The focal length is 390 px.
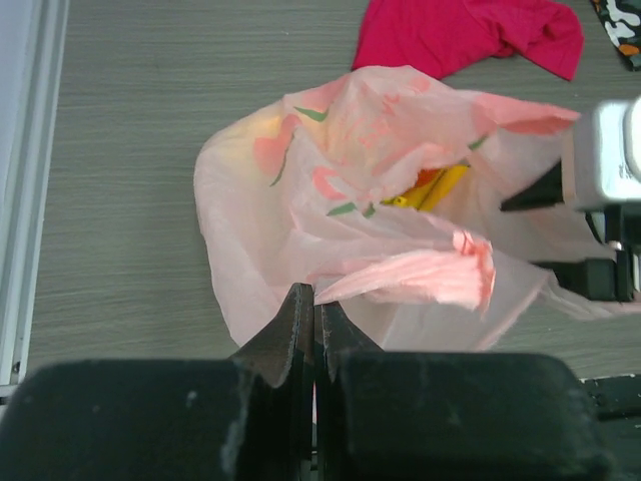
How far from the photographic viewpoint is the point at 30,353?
0.383 metres

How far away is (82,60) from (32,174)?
159 millimetres

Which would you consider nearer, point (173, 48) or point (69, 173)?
point (69, 173)

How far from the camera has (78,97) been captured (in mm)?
467

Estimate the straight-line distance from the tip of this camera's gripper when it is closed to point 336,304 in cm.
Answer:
3.1

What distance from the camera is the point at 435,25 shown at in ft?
1.730

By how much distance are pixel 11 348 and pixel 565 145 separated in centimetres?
49.2

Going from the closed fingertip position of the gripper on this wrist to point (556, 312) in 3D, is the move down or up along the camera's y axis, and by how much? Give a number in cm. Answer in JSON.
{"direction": "down", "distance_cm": 6.3}

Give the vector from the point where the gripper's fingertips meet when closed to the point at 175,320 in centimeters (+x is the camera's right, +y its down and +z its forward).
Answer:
(-14.8, 6.2, 25.7)

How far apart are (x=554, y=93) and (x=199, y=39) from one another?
1.607 ft

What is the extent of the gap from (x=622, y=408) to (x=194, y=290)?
491mm

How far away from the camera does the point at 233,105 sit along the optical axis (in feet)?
1.593

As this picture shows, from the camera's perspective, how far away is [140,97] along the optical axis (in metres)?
0.475

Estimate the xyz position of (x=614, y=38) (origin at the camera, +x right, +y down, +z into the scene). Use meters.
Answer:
(0.440, -0.306, 0.585)

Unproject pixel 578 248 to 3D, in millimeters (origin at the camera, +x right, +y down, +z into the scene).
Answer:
(185, 4, 281)

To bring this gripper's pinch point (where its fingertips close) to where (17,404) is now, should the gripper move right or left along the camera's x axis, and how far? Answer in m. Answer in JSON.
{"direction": "left", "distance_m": 0.021}

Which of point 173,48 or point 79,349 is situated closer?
point 79,349

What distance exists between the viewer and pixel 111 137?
45.6 centimetres

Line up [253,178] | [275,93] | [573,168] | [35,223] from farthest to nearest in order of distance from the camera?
[275,93], [35,223], [253,178], [573,168]

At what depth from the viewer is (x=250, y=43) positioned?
1.691ft

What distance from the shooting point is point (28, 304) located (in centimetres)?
39.6

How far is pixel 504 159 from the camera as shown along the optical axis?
30.8 centimetres

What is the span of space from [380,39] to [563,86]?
271 mm

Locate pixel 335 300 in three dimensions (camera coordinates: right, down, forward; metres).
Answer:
(0.004, 0.018, 0.123)

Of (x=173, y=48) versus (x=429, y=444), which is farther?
(x=173, y=48)

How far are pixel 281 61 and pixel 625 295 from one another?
18.17 inches

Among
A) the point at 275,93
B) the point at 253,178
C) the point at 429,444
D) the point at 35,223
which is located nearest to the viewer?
the point at 429,444
